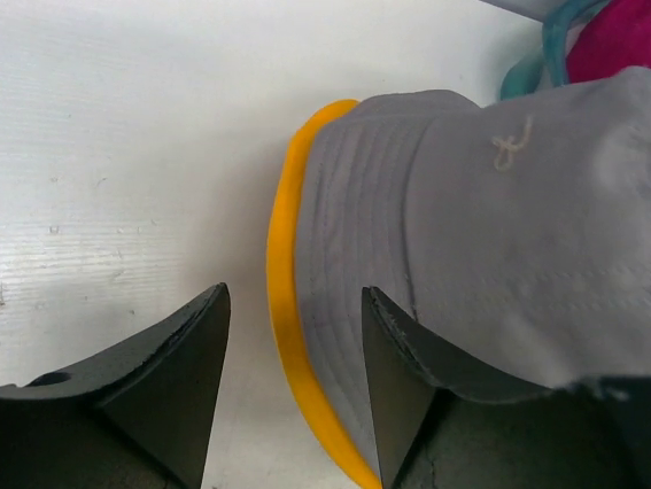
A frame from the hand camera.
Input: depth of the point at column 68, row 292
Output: 9.9 inches
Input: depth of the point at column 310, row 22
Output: 14.1 inches
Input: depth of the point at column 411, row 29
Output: 16.3 inches
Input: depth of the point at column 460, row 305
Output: 6.3 inches
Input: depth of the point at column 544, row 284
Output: 5.7 inches
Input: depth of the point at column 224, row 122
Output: 12.2 inches
